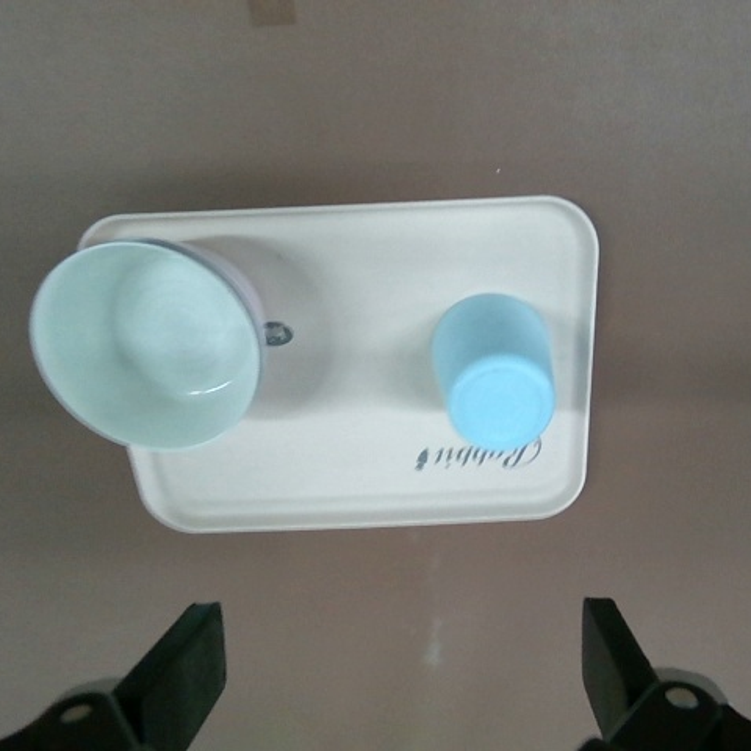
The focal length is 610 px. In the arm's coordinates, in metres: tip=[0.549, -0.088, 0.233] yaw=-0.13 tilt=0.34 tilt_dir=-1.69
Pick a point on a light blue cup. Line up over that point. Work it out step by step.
Light blue cup: pixel (490, 340)
Where the gripper would land: (424, 325)
Offset right in the picture ≈ 0.036 m
Offset up in the picture ≈ 0.011 m (measured in the arm's xy plane; from this camera angle, the point appears below the landing spot)
Picture right, in the arm's axes = (cos(yaw), sin(yaw)) = (cos(-0.13), sin(-0.13)) = (0.992, -0.130)
Picture up, in the arm's axes = (-sin(yaw), cos(yaw)) = (0.130, 0.992)
Move = offset right · picture right + offset up · picture up = 0.036 · (0.992, -0.130) + 0.011 · (0.130, 0.992) = (0.037, 0.006) m
Target = tip + move = (0.549, -0.088) + (0.037, 0.006) = (0.586, -0.082) m
Distance to move = √(0.037² + 0.006²) = 0.037 m
Lined up to begin with (within 0.02 m)? 0.037 ≥ 0.02, so no
